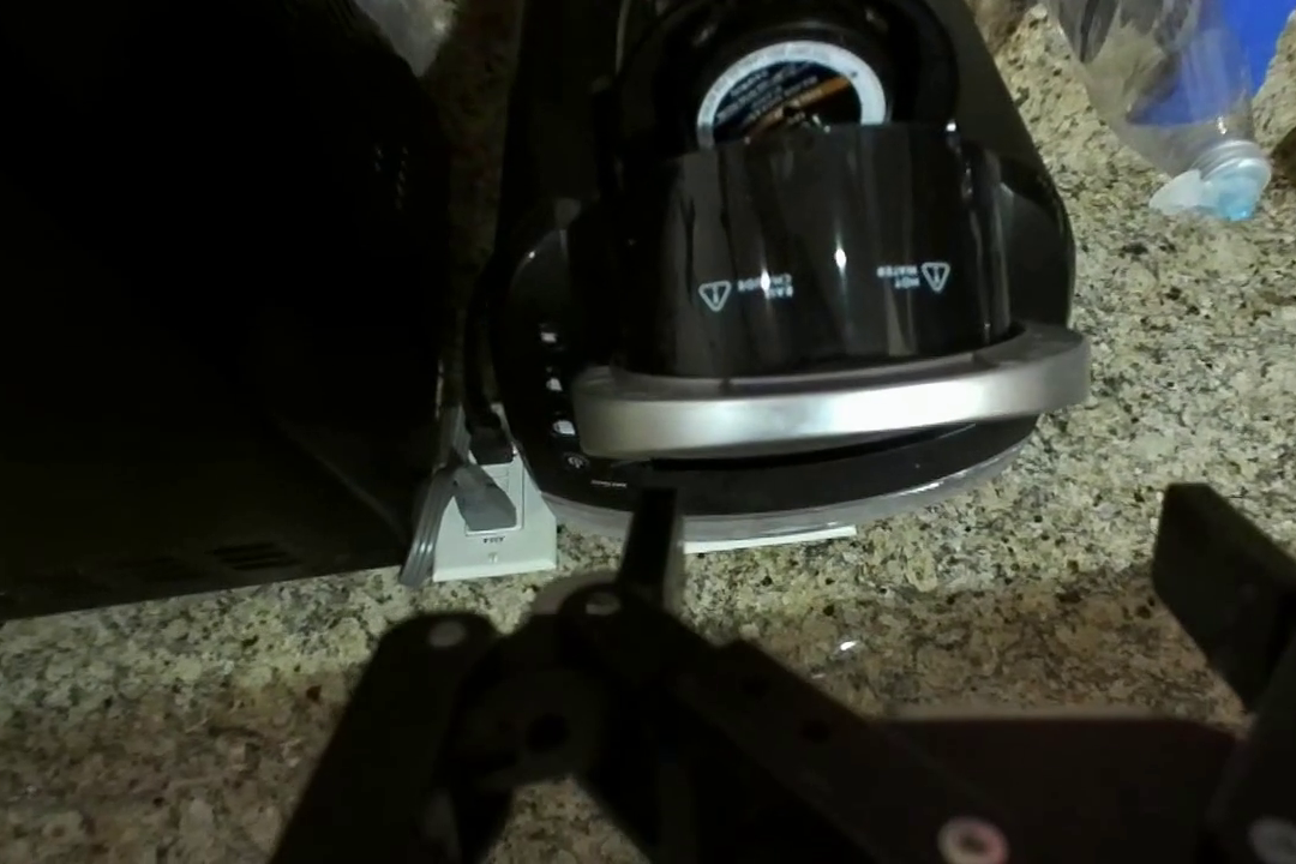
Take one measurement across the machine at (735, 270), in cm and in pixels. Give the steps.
Real size ≈ 19.1 cm
Endpoints: (487, 270), (1073, 270)
Size in the image = 1073 - 487 = 586 px
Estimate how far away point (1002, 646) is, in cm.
48.8
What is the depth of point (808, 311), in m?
0.195
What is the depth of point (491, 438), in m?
0.510
